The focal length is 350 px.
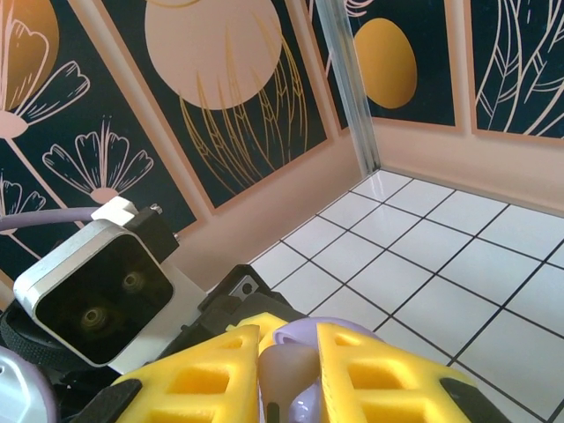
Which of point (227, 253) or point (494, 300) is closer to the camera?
point (494, 300)

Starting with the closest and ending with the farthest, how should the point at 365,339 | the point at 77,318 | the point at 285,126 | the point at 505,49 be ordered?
the point at 365,339, the point at 77,318, the point at 505,49, the point at 285,126

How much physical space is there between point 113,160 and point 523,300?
0.65 meters

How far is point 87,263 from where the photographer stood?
12.1 centimetres

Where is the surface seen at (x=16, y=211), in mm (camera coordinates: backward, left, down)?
(-541, 417, -5)

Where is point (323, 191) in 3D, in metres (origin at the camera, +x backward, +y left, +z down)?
(-0.848, -0.102, -0.057)

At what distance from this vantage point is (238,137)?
2.289ft

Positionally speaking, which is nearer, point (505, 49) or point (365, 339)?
point (365, 339)

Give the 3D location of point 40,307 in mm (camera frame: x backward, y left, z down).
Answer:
(-112, 78, 30)

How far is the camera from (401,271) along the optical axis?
556mm

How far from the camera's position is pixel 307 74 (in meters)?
0.73

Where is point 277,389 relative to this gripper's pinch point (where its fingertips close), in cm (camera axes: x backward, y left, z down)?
(0.9, 0.3, 0.8)

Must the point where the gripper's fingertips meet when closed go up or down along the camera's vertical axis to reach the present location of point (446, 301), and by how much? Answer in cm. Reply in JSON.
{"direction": "down", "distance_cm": 8.7}

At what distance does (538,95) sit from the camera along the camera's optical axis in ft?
1.63

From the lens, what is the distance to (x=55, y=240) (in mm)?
575

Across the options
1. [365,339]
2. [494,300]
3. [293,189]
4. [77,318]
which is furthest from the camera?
[293,189]

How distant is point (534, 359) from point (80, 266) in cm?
46.6

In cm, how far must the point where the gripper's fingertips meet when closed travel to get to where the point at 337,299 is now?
48.2

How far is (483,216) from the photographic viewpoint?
58.8 centimetres

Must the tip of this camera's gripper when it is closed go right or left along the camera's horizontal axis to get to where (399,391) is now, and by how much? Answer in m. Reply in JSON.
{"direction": "right", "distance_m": 0.018}

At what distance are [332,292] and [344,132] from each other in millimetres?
419

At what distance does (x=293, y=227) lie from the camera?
791 mm

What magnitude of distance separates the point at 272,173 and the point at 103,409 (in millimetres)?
717

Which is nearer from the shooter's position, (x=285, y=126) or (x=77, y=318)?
(x=77, y=318)

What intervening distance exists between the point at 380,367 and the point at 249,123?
2.206 ft

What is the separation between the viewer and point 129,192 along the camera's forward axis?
2.042 feet

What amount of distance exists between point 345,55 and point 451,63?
23.6cm
